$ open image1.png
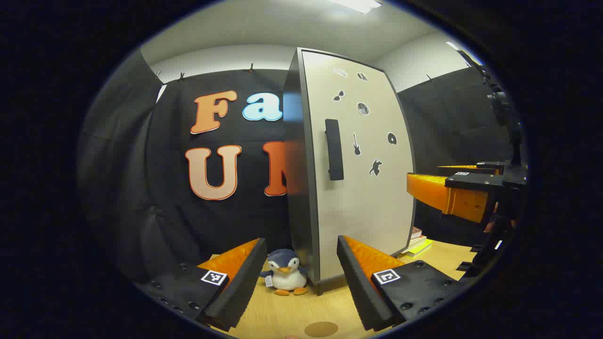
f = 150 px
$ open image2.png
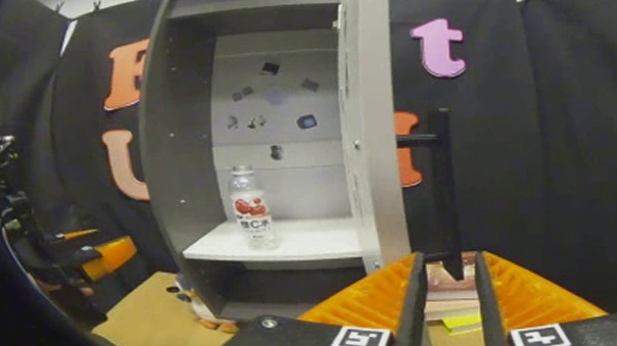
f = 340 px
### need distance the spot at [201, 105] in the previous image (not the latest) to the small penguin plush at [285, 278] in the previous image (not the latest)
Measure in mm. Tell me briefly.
Approximately 1070 mm.

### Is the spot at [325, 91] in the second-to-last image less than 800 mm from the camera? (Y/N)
Y

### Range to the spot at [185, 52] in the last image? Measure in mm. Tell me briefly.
701 mm.

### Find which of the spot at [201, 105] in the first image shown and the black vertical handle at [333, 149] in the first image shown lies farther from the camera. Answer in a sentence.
The spot at [201, 105] in the first image shown is more distant.

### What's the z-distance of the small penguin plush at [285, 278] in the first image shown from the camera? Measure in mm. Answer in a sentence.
The small penguin plush at [285, 278] in the first image shown sits about 345 mm away.

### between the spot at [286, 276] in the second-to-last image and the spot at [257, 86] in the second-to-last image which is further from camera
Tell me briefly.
The spot at [257, 86] in the second-to-last image, by depth.

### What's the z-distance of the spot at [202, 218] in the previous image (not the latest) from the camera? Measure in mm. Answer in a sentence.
That's 698 mm.

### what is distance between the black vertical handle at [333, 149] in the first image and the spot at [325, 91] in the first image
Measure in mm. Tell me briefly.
~200 mm

